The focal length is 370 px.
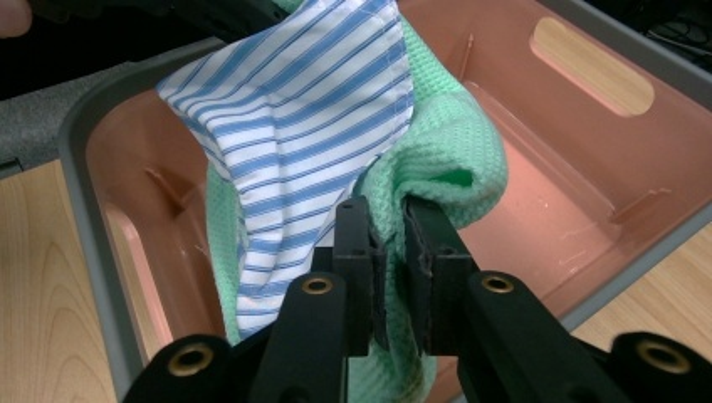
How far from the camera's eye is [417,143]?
0.321ft

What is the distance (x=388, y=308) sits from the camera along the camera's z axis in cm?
8.9

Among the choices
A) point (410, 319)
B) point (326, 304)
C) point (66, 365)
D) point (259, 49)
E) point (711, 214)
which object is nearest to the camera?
point (326, 304)

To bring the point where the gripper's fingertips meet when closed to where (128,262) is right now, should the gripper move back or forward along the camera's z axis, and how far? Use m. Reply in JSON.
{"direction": "forward", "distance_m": 0.035}

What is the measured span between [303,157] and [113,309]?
0.258ft

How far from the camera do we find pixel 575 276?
0.679 feet

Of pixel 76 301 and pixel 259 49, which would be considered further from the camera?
pixel 76 301

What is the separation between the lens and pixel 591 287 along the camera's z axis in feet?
0.413

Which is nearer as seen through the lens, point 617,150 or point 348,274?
point 348,274

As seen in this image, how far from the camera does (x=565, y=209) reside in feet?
0.760

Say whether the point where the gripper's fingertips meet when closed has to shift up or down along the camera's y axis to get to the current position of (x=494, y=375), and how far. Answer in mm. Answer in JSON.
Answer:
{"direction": "down", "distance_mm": 22}

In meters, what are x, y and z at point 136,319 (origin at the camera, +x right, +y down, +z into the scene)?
(-0.075, 0.041, 0.125)

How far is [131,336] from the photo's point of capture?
11.6cm

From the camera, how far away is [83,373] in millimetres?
188

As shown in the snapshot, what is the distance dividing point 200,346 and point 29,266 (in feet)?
0.778

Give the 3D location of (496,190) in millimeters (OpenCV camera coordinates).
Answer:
(38, -3, 98)

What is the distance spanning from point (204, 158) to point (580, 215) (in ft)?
0.788

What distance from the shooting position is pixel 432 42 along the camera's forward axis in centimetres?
26.4

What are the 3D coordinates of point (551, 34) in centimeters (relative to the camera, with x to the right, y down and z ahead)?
(12.4, -10.5, 22.9)

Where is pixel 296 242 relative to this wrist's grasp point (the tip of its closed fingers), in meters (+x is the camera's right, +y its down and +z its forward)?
(-0.028, 0.007, 0.009)

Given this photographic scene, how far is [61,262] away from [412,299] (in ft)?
0.774

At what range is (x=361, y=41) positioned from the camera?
0.100 metres

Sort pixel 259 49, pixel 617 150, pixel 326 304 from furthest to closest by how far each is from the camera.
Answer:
pixel 617 150, pixel 259 49, pixel 326 304

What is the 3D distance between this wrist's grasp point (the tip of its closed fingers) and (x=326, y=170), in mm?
28

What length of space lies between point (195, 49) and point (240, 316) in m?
0.142

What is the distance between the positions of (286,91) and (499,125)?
0.197 metres
